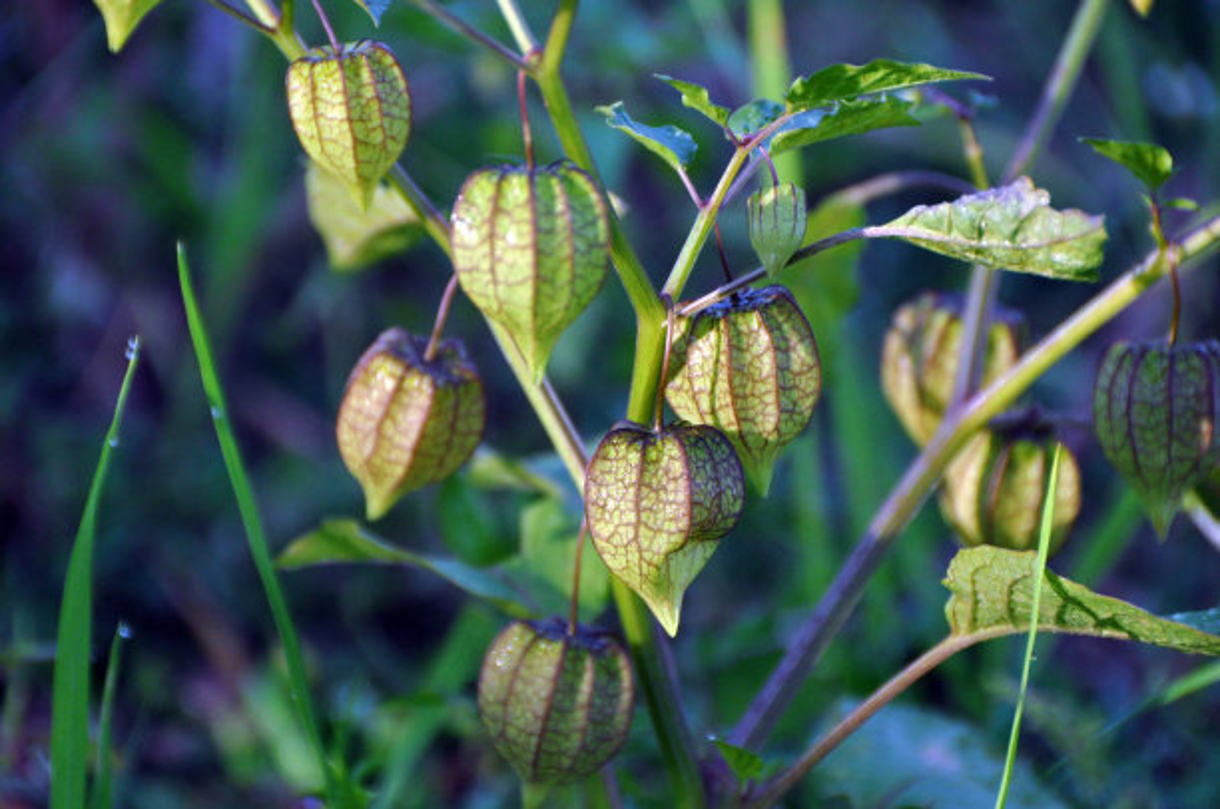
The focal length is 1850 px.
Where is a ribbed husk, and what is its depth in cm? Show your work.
Location: (531, 252)
Edge pixels: (525, 168), (539, 377)
Size in the image = sqrt((539 - 525)**2 + (377 - 168)**2) = 209 px
True size ~ 2.9 cm
Distance = focal length * true size / size in the image = 1850 * 2.9 / 209 = 25.7 cm
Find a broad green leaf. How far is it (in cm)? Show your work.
Location: (385, 552)
Edge pixels: (296, 539), (531, 610)
Size in the image = sqrt((531 - 296)**2 + (610 - 539)**2) = 245 px
True size ~ 4.2 cm
Distance = focal length * true size / size in the image = 1850 * 4.2 / 245 = 31.7 cm
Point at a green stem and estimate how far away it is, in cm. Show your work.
Location: (702, 226)
Edge pixels: (668, 293), (744, 146)
Size in the image = sqrt((744 - 668)**2 + (293 - 146)**2) = 165 px
True size ~ 2.4 cm
Distance = focal length * true size / size in the image = 1850 * 2.4 / 165 = 26.9 cm
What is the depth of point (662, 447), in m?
0.269
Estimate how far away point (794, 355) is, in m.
0.275
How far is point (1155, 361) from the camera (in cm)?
29.8
